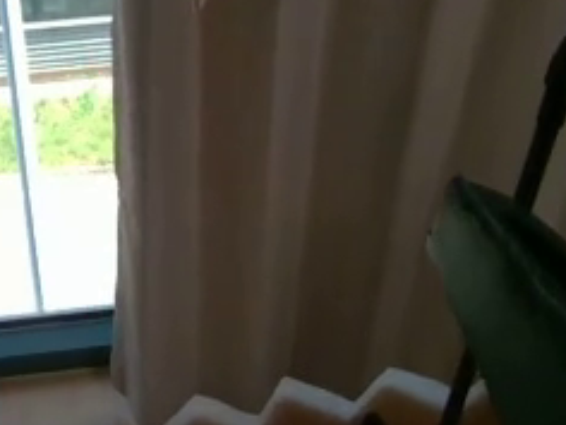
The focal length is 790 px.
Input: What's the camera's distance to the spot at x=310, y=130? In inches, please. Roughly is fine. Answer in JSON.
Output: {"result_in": 46}
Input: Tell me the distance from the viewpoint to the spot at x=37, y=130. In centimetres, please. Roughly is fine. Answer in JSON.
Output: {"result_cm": 131}
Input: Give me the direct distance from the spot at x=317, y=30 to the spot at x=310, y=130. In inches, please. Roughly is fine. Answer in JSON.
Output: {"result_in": 6}
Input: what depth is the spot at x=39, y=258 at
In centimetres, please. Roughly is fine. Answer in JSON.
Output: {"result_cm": 146}
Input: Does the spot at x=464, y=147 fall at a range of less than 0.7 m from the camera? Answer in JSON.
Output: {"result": false}
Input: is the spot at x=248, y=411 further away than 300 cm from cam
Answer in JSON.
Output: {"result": false}
